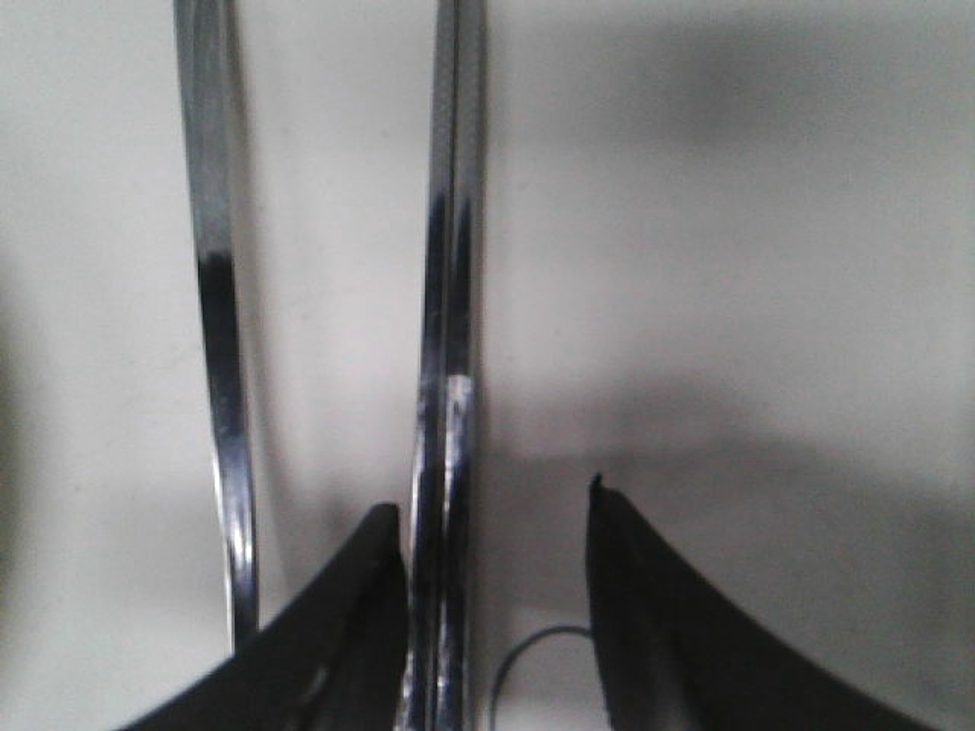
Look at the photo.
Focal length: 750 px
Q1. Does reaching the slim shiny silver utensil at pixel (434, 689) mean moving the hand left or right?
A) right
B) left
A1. B) left

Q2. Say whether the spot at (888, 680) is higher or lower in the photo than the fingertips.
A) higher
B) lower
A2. B) lower

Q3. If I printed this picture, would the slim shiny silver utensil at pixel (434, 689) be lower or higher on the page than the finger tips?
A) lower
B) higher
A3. A) lower

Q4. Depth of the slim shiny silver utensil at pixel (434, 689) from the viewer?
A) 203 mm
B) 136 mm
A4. B) 136 mm

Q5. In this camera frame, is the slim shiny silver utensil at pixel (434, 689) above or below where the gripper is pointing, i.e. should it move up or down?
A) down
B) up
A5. A) down

